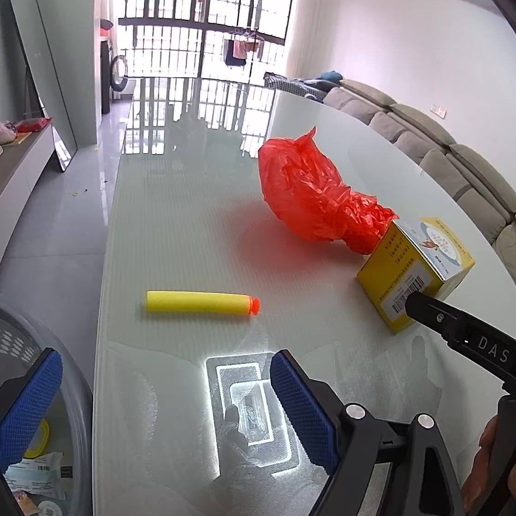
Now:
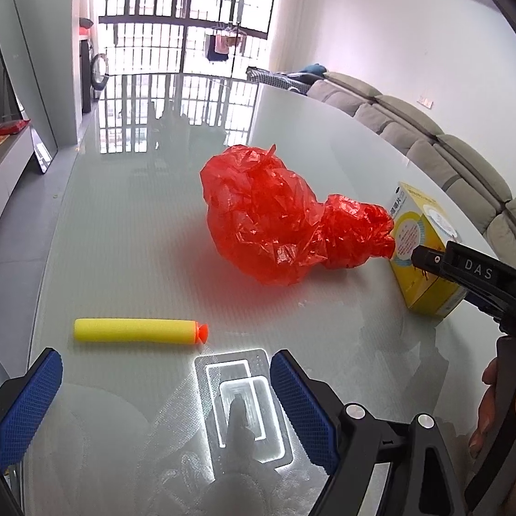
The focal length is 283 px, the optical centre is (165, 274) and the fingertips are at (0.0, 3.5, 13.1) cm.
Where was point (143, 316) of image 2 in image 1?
[201, 292]
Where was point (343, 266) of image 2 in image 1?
[360, 252]
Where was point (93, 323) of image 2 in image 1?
[162, 295]
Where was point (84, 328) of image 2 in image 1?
[155, 299]
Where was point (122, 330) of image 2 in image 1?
[187, 301]
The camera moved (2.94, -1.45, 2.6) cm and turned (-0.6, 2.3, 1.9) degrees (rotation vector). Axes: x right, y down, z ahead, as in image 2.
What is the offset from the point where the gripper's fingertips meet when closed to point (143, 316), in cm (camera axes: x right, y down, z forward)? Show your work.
Match in image 1: (201, 292)
Lens distortion: small
Corrected for the turn = (201, 292) rotated by (0.6, -2.3, -1.9) degrees = (190, 288)
Parallax in x = 190 − 143 = 47 px
Pixels from centre = 190 − 165 = 25 px
Depth = (focal length × move right − pixels from centre × move ahead) / parallax = (283 × 2.94 − 25 × 2.6) / 47 = (832.02 − 65) / 47 = 767.02 / 47 = 16.3 cm
Right of the camera = (x − centre x) × depth / focal length = (143 − 165) × 16.3 / 283 = -1.3 cm
Down from the camera = (y − centre y) × depth / focal length = (316 − 274) × 16.3 / 283 = 2.4 cm
Offset = (right, down, depth) − fingertips = (-1.3, 2.4, 16.3) − (0.0, 3.5, 13.1) = (-1.3, -1.1, 3.2) cm
Would closing now pinch that exact spot? no
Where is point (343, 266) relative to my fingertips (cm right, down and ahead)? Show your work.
Match in image 1: (360, 252)
Lens distortion: too large to triangulate
Estimated depth ≈ 18.0 cm
Right of the camera ≈ 13.2 cm
Down from the camera ≈ -0.6 cm
Offset = (right, down, depth) − fingertips = (13.2, -0.6, 18.0) − (0.0, 3.5, 13.1) = (13.2, -4.1, 4.9) cm
Would closing now pinch that exact spot? no
